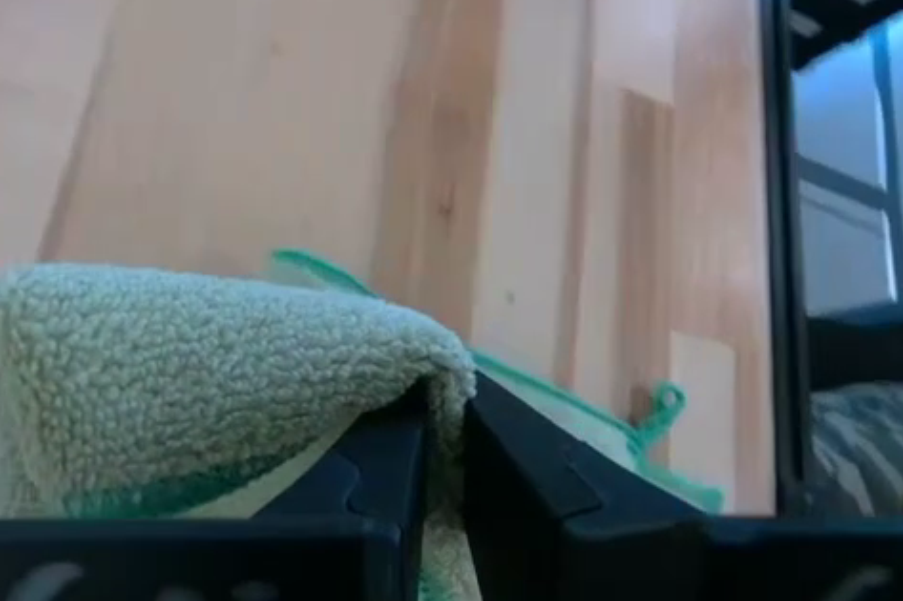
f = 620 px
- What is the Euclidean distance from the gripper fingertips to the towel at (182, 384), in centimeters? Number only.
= 4.6
